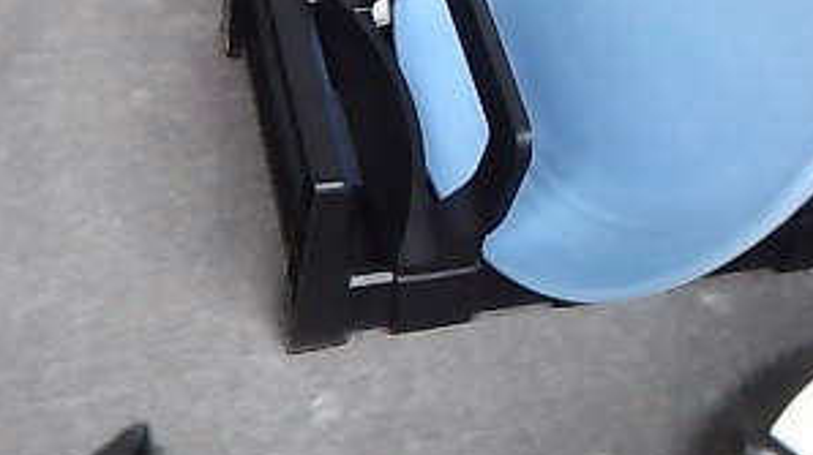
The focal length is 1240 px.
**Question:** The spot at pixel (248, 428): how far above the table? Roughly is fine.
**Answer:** 0 cm

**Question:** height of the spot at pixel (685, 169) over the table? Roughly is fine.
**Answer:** 7 cm

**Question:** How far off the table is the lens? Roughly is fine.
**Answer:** 32 cm

